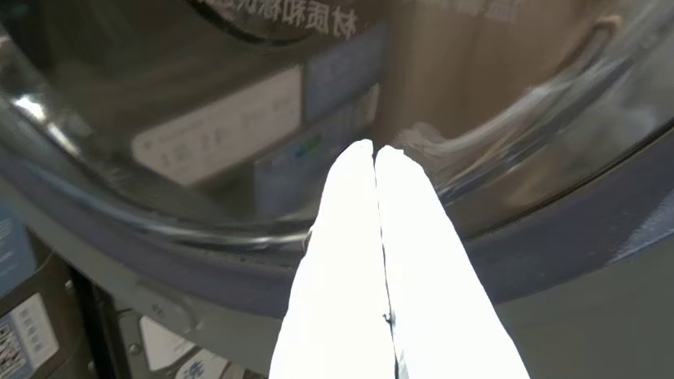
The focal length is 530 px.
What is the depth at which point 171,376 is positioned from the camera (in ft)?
2.50

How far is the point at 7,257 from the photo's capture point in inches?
19.00

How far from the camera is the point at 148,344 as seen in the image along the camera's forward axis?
704 millimetres

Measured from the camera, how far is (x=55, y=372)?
583 millimetres

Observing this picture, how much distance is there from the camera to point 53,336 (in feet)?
1.85
